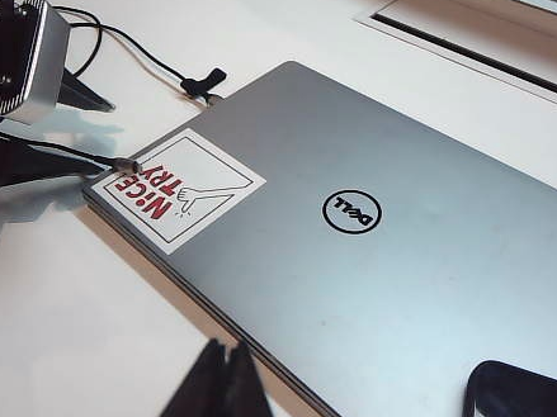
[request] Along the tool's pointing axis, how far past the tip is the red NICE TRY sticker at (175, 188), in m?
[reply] Looks like 0.272 m.
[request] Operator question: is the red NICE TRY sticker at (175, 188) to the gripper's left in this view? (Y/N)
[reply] Y.
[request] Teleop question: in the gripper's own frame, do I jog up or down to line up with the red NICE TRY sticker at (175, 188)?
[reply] It's down in the gripper's frame.
